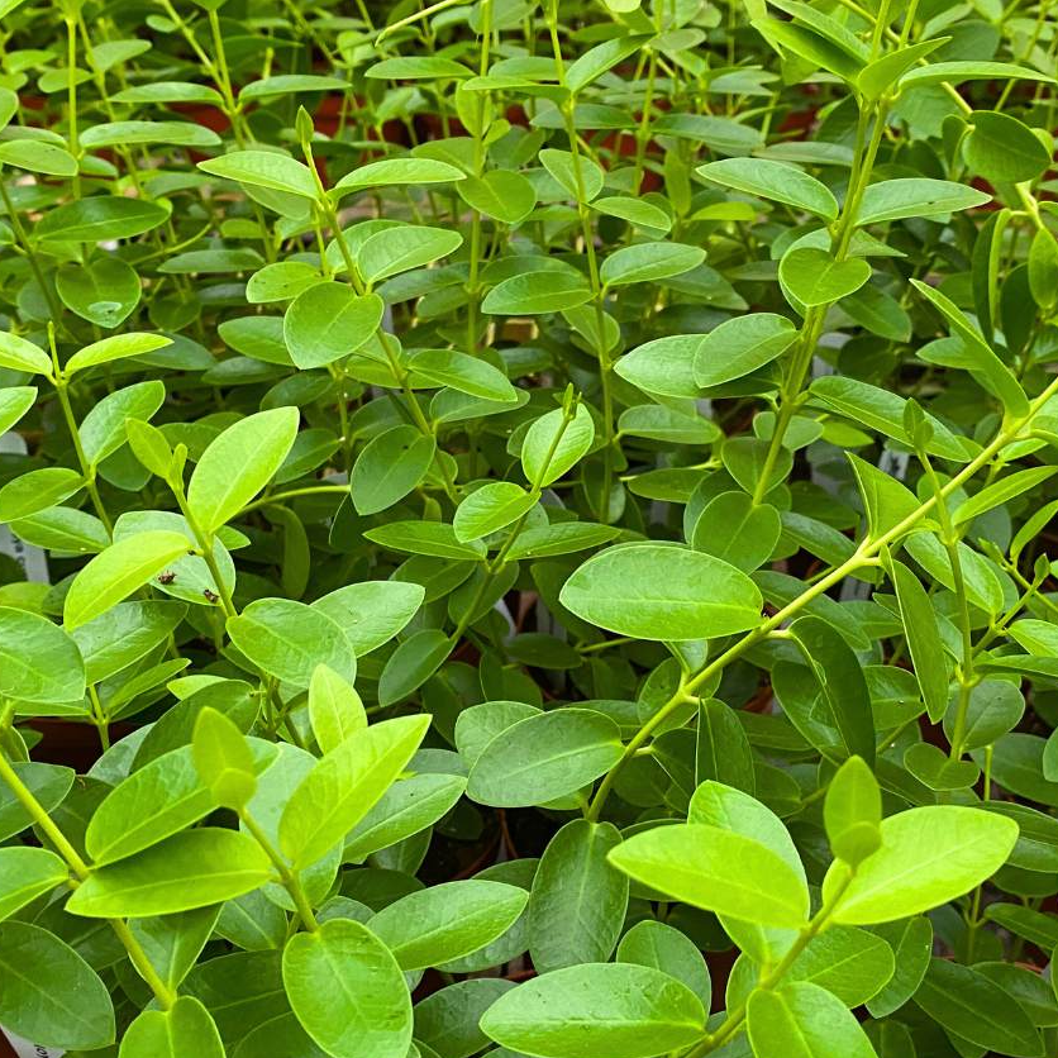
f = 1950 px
So how far is the green leaf at (596, 1015) from the white plastic plant label at (0, 530)? Use centimeters. Just the number. 30.0
How far from the camera would you say the white plastic plant label at (0, 530) is? Use centimeters. Just the number. 62.2
